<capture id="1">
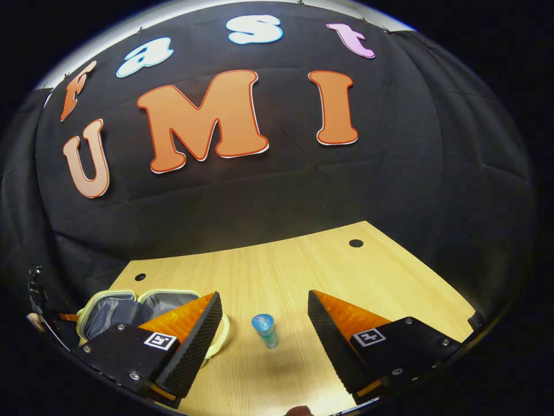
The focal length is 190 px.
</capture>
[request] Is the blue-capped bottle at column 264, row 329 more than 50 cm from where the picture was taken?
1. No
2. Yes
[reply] 1
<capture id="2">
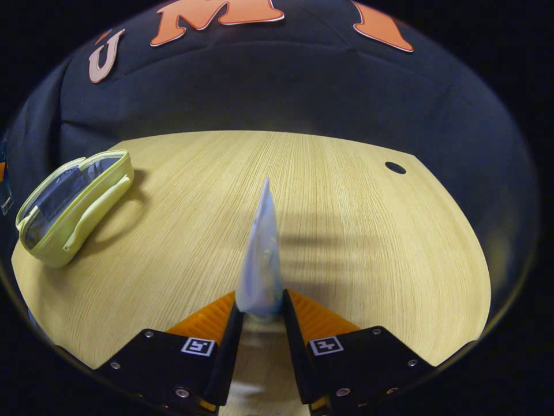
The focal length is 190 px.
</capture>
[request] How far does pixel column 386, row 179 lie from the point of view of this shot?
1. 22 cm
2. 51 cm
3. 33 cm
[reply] 3
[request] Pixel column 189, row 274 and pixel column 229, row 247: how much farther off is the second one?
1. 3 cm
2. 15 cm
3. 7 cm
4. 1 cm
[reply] 1
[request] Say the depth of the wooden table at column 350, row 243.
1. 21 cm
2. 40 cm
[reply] 1
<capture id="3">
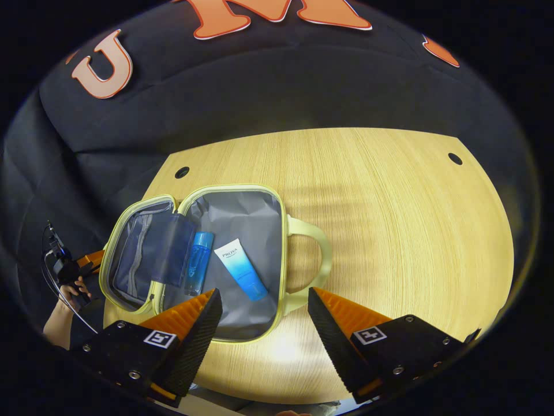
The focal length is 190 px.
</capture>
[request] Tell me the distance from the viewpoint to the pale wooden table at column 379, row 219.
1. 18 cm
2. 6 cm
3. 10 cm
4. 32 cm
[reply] 4
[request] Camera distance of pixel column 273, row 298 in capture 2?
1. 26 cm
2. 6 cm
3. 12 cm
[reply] 3
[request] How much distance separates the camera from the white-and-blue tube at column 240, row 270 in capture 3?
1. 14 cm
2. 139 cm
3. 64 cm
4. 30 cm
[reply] 4
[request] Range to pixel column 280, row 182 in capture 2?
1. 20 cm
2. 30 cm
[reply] 2
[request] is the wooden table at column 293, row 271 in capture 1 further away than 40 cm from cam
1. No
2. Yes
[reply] 2
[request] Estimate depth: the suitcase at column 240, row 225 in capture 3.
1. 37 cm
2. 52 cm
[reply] 1
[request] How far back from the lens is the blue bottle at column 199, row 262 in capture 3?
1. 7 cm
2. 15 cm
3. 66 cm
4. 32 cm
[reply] 4
